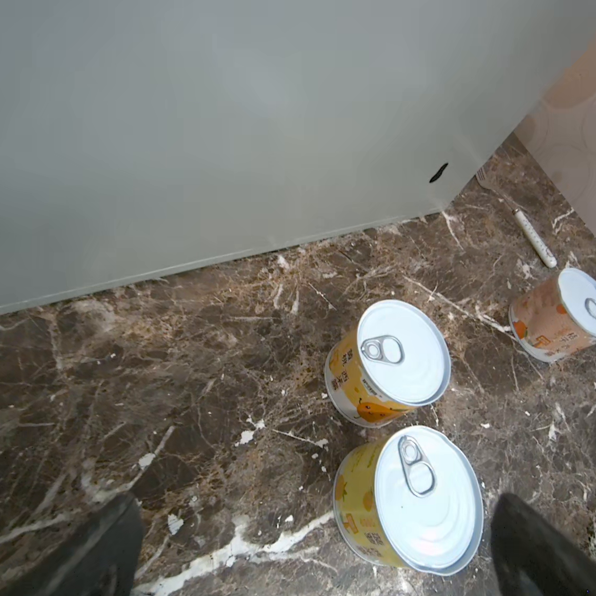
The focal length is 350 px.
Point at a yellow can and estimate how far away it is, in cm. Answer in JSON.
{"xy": [407, 503], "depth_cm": 20.4}
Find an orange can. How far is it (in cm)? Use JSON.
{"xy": [562, 316], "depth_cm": 34.2}
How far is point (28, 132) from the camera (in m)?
0.15
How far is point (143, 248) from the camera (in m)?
0.24
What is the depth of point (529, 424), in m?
0.34
